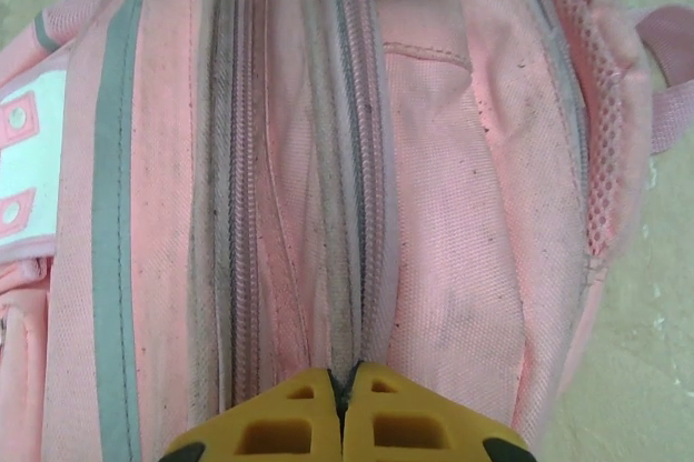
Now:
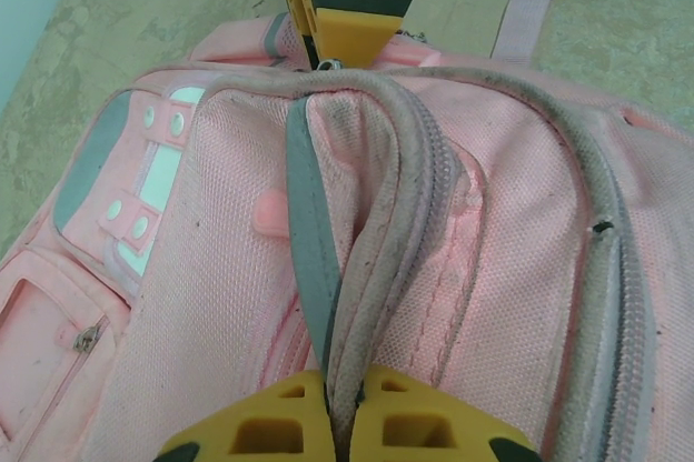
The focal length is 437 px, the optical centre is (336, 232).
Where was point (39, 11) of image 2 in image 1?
out of view
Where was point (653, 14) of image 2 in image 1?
out of view
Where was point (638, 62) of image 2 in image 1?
out of view
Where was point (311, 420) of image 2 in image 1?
on the gripper
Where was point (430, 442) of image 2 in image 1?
on the gripper
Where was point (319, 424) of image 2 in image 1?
on the gripper
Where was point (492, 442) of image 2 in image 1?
on the gripper
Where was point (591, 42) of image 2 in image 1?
out of view
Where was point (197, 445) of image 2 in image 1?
on the gripper
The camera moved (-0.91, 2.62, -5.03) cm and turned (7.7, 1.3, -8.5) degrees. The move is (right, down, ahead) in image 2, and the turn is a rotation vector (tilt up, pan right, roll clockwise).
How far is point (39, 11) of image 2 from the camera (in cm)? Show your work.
In image 1: out of view, so can't triangulate
Depth by eye ≈ 56.0 cm
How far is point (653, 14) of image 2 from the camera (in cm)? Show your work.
In image 1: out of view, so can't triangulate
Depth by eye ≈ 26.3 cm
